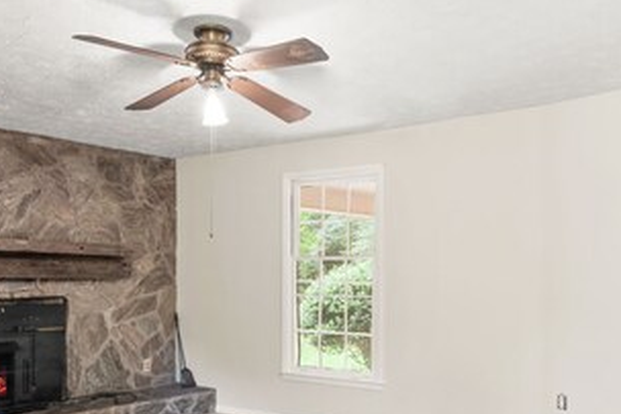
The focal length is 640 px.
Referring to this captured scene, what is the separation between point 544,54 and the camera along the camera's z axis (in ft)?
11.5

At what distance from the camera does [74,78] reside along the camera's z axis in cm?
384

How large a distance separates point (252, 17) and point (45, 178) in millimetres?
3184

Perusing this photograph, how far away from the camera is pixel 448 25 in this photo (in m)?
3.12

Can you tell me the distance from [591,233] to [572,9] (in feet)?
5.90

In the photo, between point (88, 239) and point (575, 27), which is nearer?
point (575, 27)

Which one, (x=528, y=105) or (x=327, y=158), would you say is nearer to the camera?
(x=528, y=105)

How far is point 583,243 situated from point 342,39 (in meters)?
2.18

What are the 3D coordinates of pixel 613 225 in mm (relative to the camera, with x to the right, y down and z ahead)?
(1921, 129, 4127)

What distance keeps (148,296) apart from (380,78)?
3.33 metres

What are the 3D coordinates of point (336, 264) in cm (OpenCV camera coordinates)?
(22, 51, 552)

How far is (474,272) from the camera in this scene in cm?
473

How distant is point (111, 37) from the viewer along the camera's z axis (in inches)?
125

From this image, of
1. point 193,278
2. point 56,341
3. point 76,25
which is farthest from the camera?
point 193,278

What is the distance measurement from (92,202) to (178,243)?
3.27 ft

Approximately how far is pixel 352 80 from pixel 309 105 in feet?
2.02

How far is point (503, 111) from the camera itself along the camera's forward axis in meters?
4.69

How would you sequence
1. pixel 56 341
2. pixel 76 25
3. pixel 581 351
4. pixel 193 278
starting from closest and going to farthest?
1. pixel 76 25
2. pixel 581 351
3. pixel 56 341
4. pixel 193 278

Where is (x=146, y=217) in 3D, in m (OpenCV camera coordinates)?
(-1.56, 0.11, 6.12)

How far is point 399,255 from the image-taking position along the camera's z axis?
5084mm

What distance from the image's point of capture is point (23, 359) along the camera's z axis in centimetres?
505

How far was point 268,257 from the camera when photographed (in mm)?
5781
